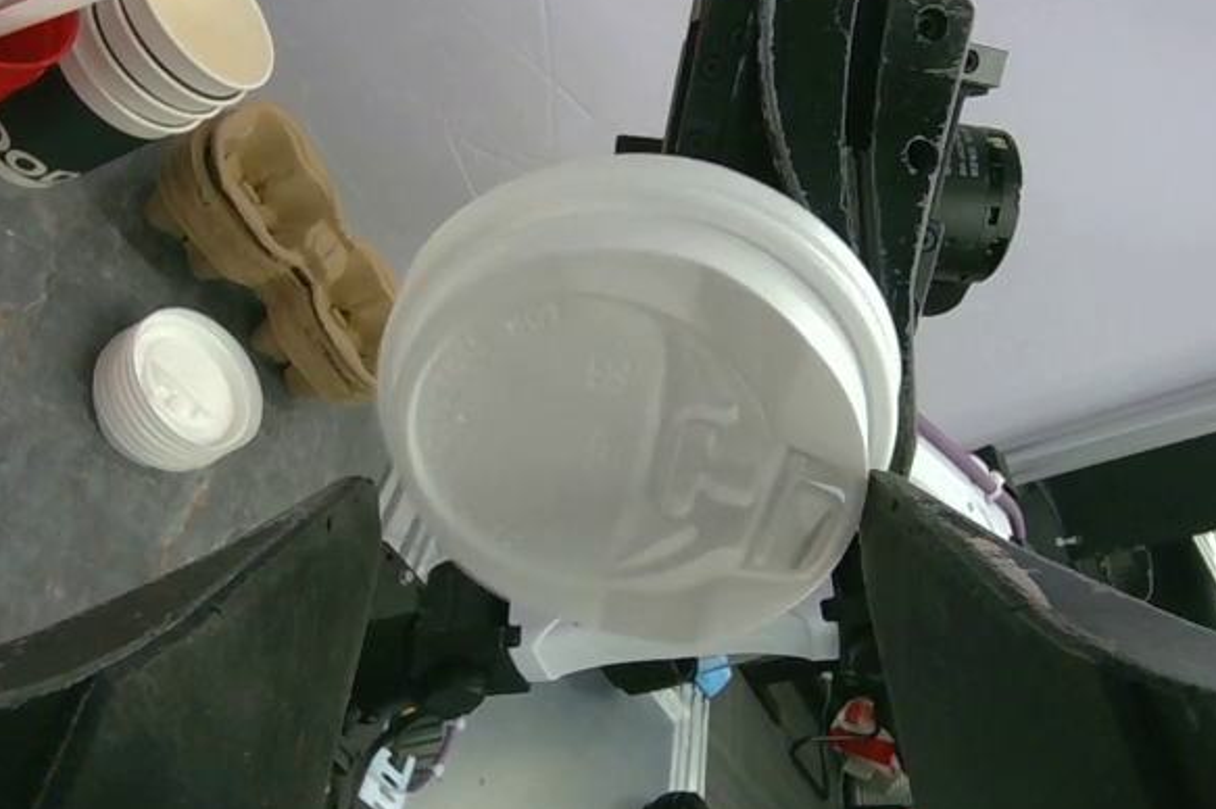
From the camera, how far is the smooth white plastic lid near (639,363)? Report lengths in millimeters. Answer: 128 mm
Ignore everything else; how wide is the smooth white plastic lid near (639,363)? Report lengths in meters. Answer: 0.076 m
